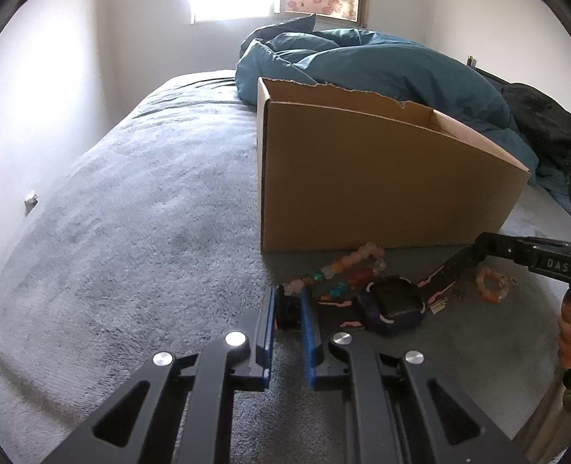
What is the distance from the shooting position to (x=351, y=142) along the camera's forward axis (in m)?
0.128

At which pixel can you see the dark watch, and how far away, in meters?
[394, 306], 0.137 meters

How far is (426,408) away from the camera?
0.131 feet

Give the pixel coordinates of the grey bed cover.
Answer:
(131, 248)

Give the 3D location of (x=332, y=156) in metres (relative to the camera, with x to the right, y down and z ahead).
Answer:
(0.028, -0.045, 0.134)

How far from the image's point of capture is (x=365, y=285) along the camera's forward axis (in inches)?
6.40

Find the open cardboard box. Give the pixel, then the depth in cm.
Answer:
(379, 180), 14.7 cm

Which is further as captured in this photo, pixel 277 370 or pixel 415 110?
pixel 415 110

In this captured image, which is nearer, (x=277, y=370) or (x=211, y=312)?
(x=277, y=370)

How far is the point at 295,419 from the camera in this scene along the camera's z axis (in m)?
0.090

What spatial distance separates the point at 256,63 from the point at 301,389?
698 millimetres

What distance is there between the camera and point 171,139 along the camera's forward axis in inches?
13.87

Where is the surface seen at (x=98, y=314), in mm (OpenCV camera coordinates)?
(-128, 55, 115)

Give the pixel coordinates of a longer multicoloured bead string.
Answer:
(345, 268)

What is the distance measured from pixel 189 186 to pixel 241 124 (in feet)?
0.869

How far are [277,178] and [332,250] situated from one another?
78 mm

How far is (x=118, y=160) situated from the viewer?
0.294m

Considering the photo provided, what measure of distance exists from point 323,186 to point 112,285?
0.548 ft

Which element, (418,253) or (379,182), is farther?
(418,253)

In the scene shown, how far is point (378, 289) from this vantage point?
0.490 ft

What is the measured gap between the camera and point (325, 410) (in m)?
0.095
